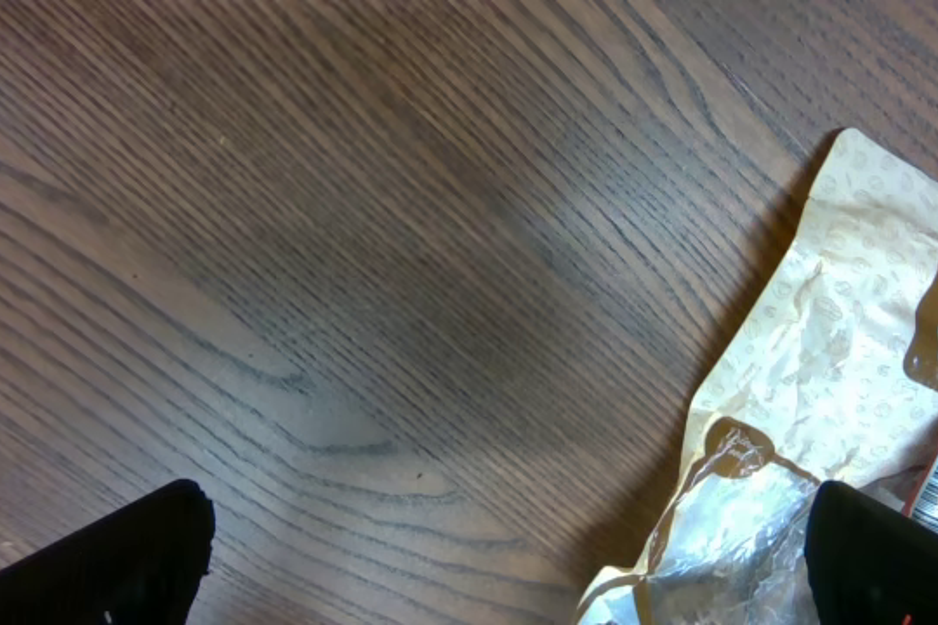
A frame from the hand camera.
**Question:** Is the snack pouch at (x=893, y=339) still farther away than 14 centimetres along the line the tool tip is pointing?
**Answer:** no

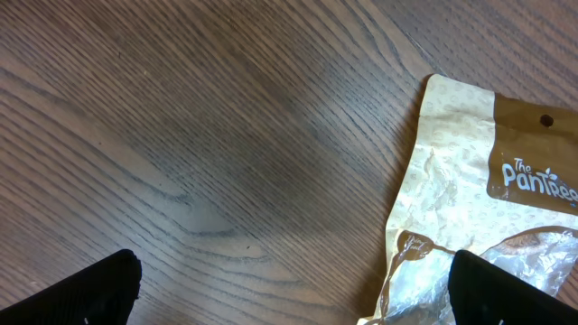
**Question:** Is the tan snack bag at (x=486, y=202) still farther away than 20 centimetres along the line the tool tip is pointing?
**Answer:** no

